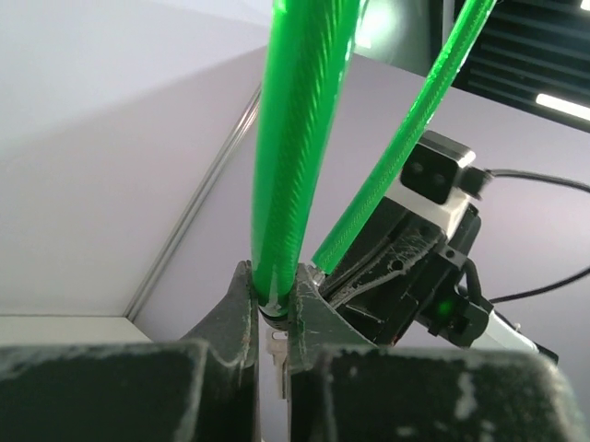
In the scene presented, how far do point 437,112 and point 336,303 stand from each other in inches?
33.69

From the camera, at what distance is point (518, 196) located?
0.87m

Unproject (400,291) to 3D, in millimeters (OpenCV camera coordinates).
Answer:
(71, 47, 269)

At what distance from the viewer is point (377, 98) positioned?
1.02 metres

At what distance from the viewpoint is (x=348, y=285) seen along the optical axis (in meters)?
0.24

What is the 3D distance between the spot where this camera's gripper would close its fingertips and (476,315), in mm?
282

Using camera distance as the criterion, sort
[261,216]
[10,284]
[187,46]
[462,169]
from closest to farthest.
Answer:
[261,216]
[462,169]
[10,284]
[187,46]

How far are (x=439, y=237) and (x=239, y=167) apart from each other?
89.2 cm

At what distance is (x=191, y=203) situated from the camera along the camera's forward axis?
1.10 m

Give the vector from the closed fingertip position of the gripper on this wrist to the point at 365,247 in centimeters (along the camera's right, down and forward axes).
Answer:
(5.4, -0.1, 12.1)

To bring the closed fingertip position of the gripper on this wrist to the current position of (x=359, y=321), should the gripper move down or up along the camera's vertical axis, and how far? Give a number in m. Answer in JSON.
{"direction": "down", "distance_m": 0.048}

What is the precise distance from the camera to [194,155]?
102.3 centimetres

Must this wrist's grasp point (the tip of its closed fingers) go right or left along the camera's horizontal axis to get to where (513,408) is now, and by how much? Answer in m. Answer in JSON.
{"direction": "right", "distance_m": 0.024}

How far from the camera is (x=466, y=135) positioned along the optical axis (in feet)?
3.06

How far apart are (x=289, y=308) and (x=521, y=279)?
883 millimetres

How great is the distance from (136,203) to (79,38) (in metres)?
0.39

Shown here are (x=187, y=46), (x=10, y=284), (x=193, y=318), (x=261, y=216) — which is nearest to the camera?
(x=261, y=216)

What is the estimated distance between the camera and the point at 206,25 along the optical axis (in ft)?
2.83

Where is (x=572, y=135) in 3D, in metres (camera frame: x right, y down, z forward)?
(0.597, -0.184, 0.869)

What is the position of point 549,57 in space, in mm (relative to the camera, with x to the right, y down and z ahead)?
(1586, -1020, 2511)

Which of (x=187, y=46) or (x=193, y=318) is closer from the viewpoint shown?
(x=187, y=46)

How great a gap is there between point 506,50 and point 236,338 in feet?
10.38

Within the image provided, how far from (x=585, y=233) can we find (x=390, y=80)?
55.5 centimetres

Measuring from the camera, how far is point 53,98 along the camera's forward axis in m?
0.66

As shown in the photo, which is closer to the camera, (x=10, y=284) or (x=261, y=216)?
(x=261, y=216)

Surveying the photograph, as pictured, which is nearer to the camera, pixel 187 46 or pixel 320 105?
pixel 320 105

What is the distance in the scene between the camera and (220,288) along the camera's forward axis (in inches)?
40.98
